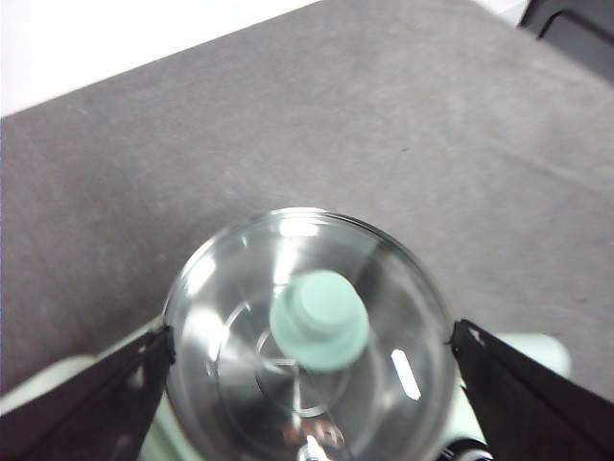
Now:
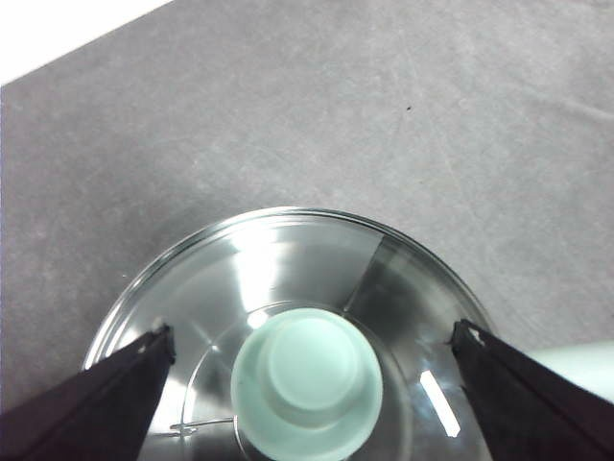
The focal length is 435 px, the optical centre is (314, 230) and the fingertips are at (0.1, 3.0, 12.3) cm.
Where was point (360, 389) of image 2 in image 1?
[355, 320]
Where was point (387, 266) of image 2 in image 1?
[380, 265]
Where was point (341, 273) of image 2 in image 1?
[344, 265]
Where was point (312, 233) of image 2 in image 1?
[326, 231]
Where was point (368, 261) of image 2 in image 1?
[366, 259]
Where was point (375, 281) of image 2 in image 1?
[370, 273]
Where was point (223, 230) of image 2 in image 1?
[262, 220]
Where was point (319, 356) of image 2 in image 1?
[333, 294]
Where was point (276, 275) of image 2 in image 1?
[296, 260]
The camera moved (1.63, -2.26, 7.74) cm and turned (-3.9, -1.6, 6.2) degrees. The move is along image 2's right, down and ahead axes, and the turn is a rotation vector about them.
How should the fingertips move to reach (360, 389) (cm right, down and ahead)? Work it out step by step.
Same point in image 1: (355, 320)
Lens distortion: small
Without the rotation = (355, 320) rotated by (3.9, 1.6, -6.2) degrees = (375, 284)
Parallax in y = 284 - 389 = -105 px
Pixels from centre = 284 - 230 = 54 px
Depth = (focal length * move down - pixels from centre * move ahead) / parallax = (435 * (-2.26) - 54 * 7.74) / (-105) = (-983.1 - 417.96) / (-105) = -1401.06 / (-105) = 13.3 cm
Right of the camera = (x - centre x) * depth / focal length = (360 - 314) * 13.3 / 435 = 1.4 cm
Down from the camera = (y - centre y) * depth / focal length = (389 - 230) * 13.3 / 435 = 4.9 cm
Offset = (right, down, depth) - fingertips = (1.4, 4.9, 13.3) - (0.1, 3.0, 12.3) = (1.3, 1.9, 1.0) cm
Would the fingertips close on that exact spot? no
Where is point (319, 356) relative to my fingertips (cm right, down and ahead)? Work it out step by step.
Same point in image 1: (333, 294)
Lens distortion: small
Without the rotation = (333, 294) rotated by (3.9, 1.6, -6.2) degrees = (350, 261)
Parallax in y = 261 - 356 = -95 px
Pixels from centre = 261 - 230 = 31 px
Depth = (focal length * move down - pixels from centre * move ahead) / parallax = (435 * (-2.26) - 31 * 7.74) / (-95) = (-983.1 - 239.94) / (-95) = -1223.04 / (-95) = 12.9 cm
Right of the camera = (x - centre x) * depth / focal length = (319 - 314) * 12.9 / 435 = 0.1 cm
Down from the camera = (y - centre y) * depth / focal length = (356 - 230) * 12.9 / 435 = 3.7 cm
Offset = (right, down, depth) - fingertips = (0.1, 3.7, 12.9) - (0.1, 3.0, 12.3) = (0.0, 0.7, 0.6) cm
Would the fingertips close on that exact spot? yes
